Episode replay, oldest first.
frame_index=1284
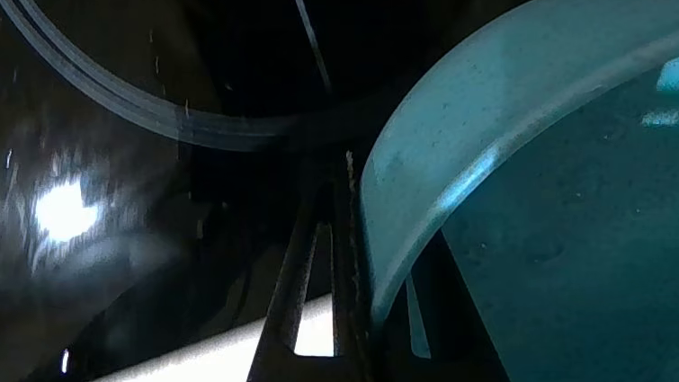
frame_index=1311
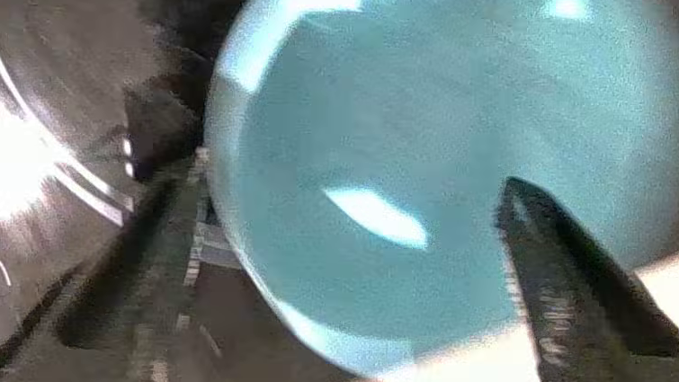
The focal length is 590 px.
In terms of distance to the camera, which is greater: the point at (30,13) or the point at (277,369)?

The point at (277,369).

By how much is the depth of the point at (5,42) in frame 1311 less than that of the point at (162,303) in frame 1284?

6.0 centimetres.

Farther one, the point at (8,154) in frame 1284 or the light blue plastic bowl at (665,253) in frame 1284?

The point at (8,154) in frame 1284.

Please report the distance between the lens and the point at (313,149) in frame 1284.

22.9 centimetres.

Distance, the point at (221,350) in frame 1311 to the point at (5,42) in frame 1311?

13.6 centimetres.

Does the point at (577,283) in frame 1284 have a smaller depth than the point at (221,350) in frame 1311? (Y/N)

Y.

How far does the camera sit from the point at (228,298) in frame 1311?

22.5 centimetres.

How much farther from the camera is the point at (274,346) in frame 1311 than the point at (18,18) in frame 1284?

3.5 centimetres.

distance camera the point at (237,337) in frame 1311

23.2 centimetres.

